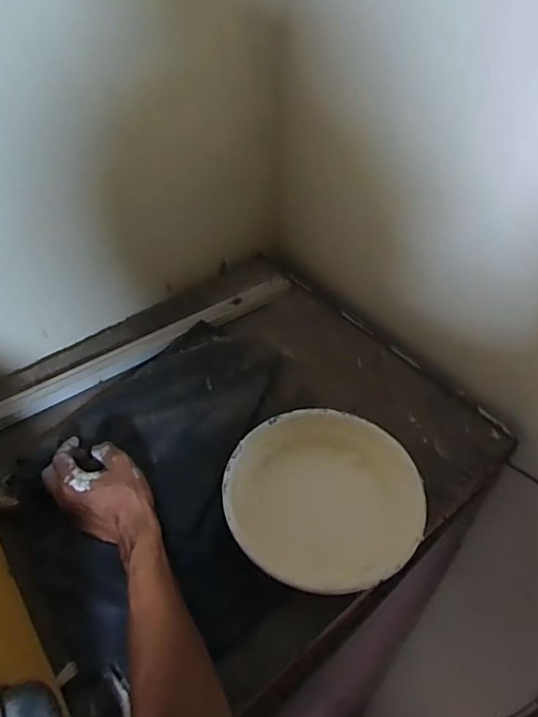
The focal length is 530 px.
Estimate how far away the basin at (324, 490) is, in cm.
55.8
